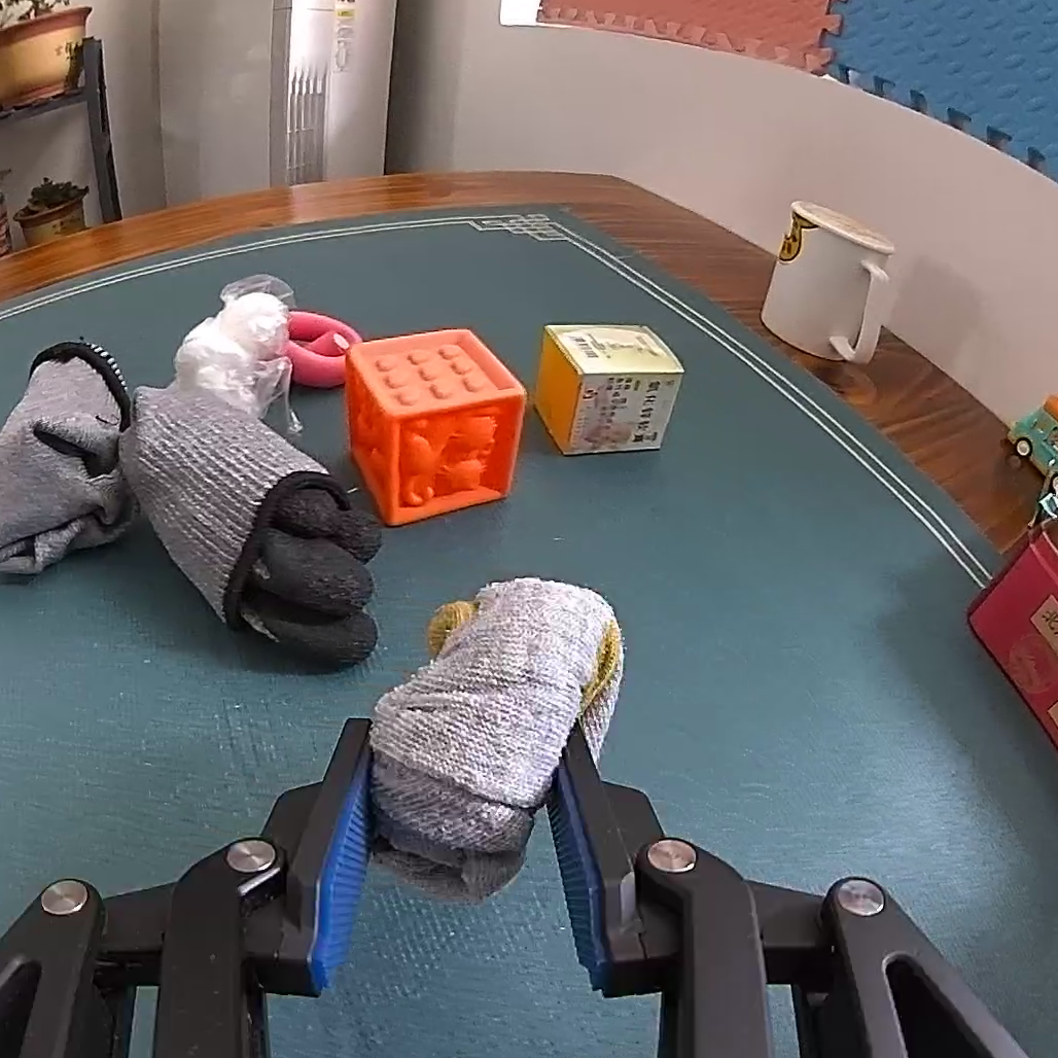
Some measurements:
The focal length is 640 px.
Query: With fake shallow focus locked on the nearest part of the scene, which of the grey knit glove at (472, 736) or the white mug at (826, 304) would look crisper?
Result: The grey knit glove.
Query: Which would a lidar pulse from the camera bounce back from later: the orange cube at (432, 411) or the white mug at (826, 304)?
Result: The white mug.
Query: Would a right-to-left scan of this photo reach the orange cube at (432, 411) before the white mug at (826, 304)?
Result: No.
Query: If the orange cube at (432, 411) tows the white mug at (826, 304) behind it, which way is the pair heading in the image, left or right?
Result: Left.
